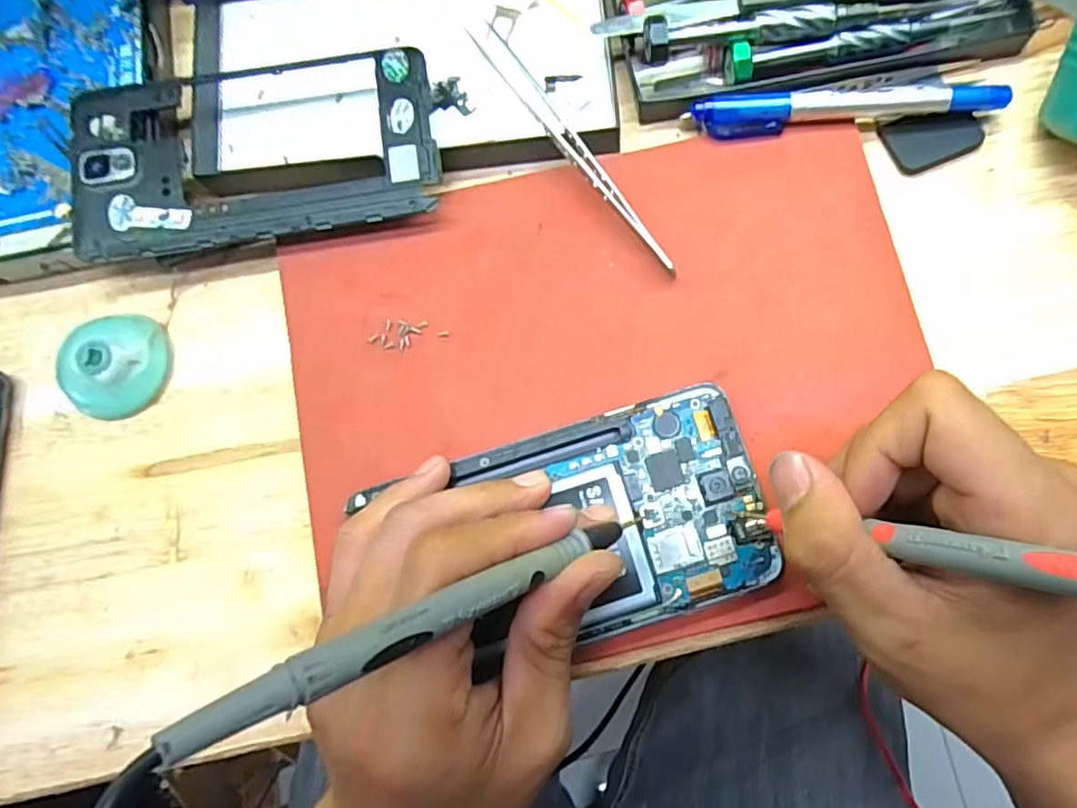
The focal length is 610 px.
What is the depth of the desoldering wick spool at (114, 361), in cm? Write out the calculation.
Edge pixels: (55, 367), (172, 367)
Physical size across the line of sight ≈ 4.7 cm
Size in pixels = 172 - 55 = 117 px
Depth = focal length * physical size / size in pixels = 610 * 4.7 / 117 = 24.5 cm
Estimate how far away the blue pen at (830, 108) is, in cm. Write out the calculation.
Edge pixels: (692, 120), (1011, 90)
Physical size across the line of sight ≈ 13.4 cm
Size in pixels = sqrt((1011 - 692)^2 + (120 - 90)^2) = 320 px
Depth = focal length * physical size / size in pixels = 610 * 13.4 / 320 = 25.5 cm
